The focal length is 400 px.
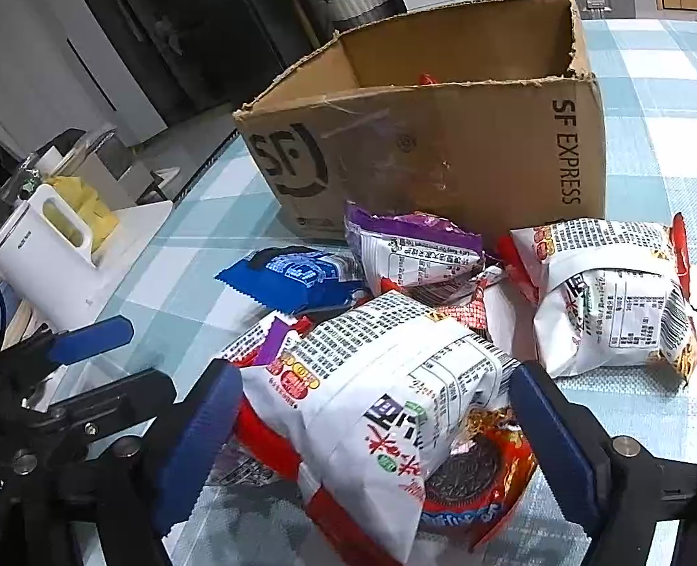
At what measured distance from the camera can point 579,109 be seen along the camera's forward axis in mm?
127

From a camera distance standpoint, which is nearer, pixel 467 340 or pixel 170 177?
pixel 467 340

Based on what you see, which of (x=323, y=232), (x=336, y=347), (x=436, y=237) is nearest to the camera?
(x=336, y=347)

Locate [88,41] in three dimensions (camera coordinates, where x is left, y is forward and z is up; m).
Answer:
(2.169, 2.270, 1.897)

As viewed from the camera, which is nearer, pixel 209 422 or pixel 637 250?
pixel 209 422

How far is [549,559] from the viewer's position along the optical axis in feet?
0.382

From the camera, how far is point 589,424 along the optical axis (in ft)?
0.251

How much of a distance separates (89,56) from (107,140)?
1.680m

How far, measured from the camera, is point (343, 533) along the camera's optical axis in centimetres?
10.0

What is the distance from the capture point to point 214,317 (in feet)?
1.002

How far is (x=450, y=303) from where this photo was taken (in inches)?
6.96

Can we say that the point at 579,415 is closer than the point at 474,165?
Yes

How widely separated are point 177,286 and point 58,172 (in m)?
1.181

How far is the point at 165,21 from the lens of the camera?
7.070ft

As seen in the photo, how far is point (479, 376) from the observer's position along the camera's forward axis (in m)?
0.112

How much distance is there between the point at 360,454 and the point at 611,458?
63mm

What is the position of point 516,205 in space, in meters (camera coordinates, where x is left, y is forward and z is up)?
(-0.083, 0.181, 0.038)

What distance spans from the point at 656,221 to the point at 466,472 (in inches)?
7.32

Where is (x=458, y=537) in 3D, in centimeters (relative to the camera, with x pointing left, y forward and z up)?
(-4.4, 14.0, -10.9)

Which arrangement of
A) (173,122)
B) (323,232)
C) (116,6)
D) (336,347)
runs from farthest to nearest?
(173,122) → (116,6) → (323,232) → (336,347)

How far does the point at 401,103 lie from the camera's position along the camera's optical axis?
17.1 cm

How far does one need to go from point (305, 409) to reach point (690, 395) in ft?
0.547

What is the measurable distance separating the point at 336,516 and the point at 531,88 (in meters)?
0.165
